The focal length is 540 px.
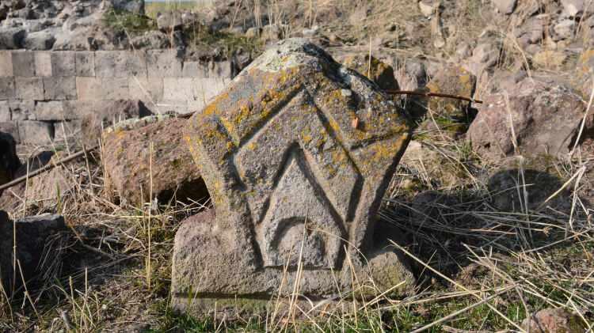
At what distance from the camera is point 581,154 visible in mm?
3467

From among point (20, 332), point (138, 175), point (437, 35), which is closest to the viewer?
point (20, 332)

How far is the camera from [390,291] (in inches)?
92.9

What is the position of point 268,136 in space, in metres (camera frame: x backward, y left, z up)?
(-2.20, 0.12, 0.12)

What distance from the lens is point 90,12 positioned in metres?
7.76

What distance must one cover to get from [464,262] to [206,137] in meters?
1.39

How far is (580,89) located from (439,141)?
3.71 feet

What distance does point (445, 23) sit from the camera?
291 inches

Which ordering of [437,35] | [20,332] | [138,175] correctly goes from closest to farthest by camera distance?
1. [20,332]
2. [138,175]
3. [437,35]

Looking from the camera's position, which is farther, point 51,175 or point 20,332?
point 51,175

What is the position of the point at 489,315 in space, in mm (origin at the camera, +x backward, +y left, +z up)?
(-2205, -787, -614)

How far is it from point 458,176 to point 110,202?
7.09 ft

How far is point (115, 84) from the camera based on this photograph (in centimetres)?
748

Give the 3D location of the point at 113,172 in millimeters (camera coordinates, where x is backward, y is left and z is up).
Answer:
(-3109, 1060, -32)

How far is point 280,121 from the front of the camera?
2.19 meters

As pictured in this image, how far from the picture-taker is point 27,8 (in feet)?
25.7

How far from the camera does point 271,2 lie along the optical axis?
25.2ft

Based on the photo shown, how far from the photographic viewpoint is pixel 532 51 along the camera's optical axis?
658 cm

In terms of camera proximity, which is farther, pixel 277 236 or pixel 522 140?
pixel 522 140

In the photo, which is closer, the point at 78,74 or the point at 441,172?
the point at 441,172

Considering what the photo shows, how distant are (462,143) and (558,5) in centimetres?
408

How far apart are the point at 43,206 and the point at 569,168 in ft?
10.7

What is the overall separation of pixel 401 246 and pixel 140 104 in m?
3.90
